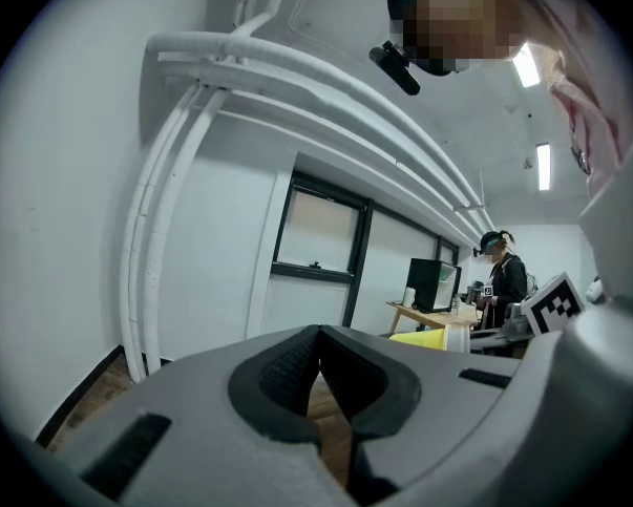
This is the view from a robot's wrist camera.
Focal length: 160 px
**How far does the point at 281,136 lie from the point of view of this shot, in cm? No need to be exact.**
about 100 cm

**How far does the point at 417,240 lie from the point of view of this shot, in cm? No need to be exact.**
about 211 cm

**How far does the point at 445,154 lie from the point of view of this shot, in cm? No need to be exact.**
about 95 cm

